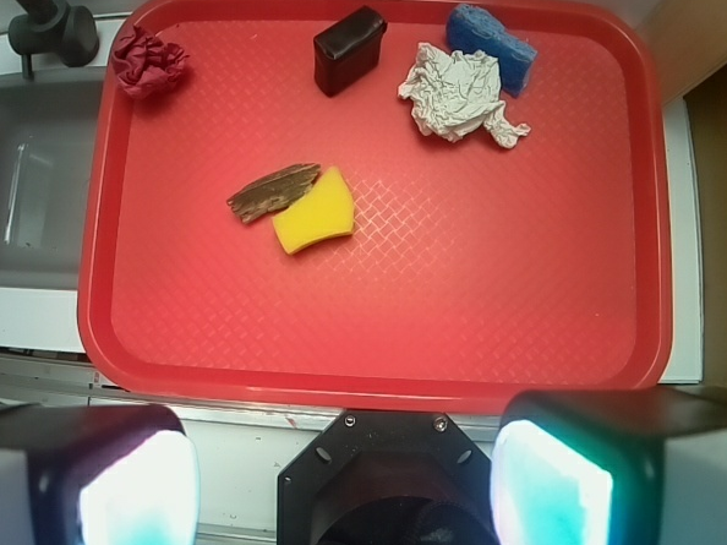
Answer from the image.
Using depth, how far is the black box at <349, 49> from the spot at <1, 369>?
=> approx 0.345 meters
Quick one: depth of the black box at <349, 49>?
=> Looks like 0.265 meters.
From where this photo was taken, how far away is the tray at <474, 304>?
=> Roughly 0.289 meters from the viewpoint.
